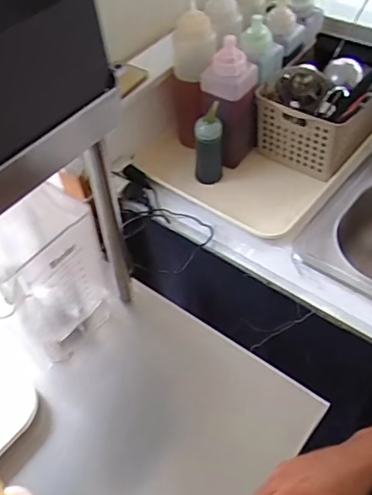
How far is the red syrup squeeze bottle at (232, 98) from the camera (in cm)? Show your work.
Edge pixels: (231, 35), (224, 166)
True size ≈ 25.0 cm
Size in pixels = √((231 - 224)² + (166 - 35)²) = 131 px
Focal length ≈ 490 px
Depth = focal length · true size / size in pixels = 490 · 25.0 / 131 = 93.5 cm
